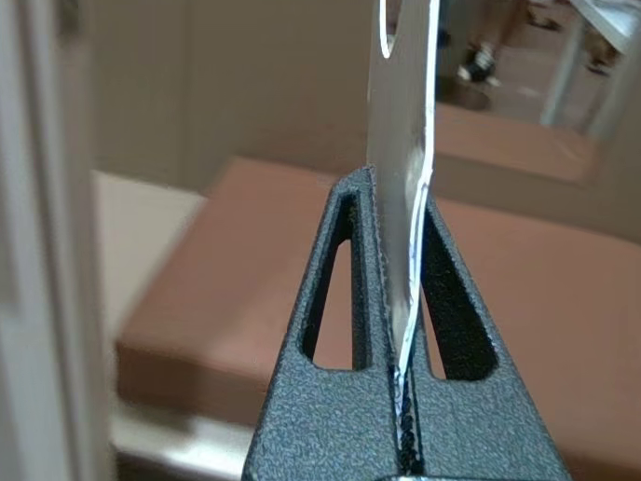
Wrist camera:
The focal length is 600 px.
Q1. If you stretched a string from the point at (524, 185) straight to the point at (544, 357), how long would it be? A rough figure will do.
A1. about 0.33 m

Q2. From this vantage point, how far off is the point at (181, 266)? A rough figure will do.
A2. about 0.71 m

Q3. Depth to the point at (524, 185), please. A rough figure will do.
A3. about 0.92 m

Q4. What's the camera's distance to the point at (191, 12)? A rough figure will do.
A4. about 0.85 m

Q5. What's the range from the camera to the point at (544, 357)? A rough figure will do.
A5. about 0.68 m

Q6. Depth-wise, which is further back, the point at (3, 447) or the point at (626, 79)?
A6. the point at (626, 79)

